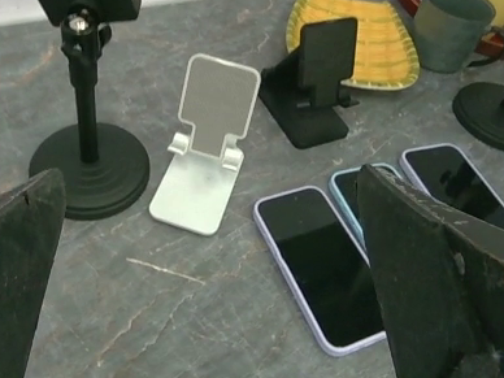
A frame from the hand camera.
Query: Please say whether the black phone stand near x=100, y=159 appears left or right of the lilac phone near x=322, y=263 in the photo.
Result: left
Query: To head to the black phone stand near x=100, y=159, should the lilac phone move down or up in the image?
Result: up
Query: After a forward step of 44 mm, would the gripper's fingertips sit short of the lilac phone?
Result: Yes.
